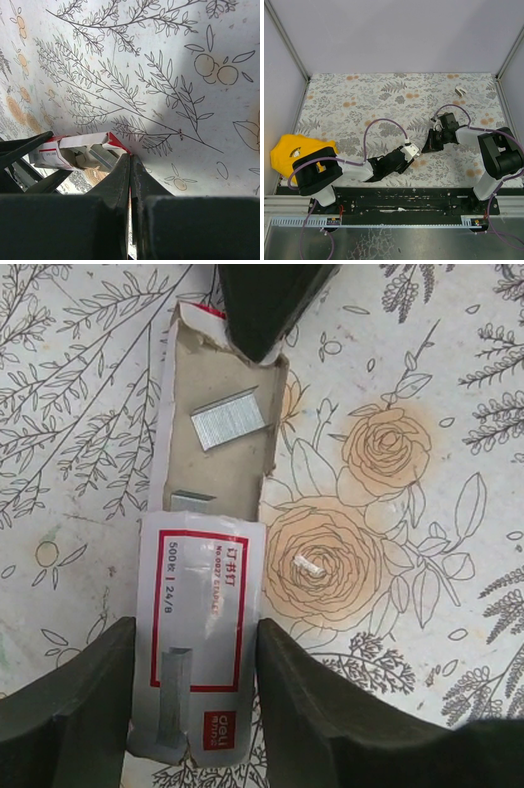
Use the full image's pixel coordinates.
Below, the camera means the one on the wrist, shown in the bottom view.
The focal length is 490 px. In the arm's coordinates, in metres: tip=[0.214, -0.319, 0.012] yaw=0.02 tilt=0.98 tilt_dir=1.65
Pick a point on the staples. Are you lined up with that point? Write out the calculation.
Staples: at (194, 624)
Going straight down, the gripper lands at: (194, 629)
Gap right in the picture ≈ 0.002 m
Gap up in the picture ≈ 0.002 m
Picture right, in the arm's axes = (cos(yaw), sin(yaw)) = (cos(0.02), sin(0.02)) = (1.000, 0.020)
Picture up, in the arm's axes = (-sin(yaw), cos(yaw)) = (-0.020, 1.000)
Move = gap right * picture right + gap up * picture up = 0.002 * (1.000, 0.020) + 0.002 * (-0.020, 1.000) = (0.002, 0.002) m
New position = tip + move = (0.214, -0.319) + (0.002, 0.002) = (0.216, -0.317) m
Distance to move = sqrt(0.002^2 + 0.002^2) = 0.003 m
Lined up (within 0.02 m)? 0.003 < 0.02, so yes
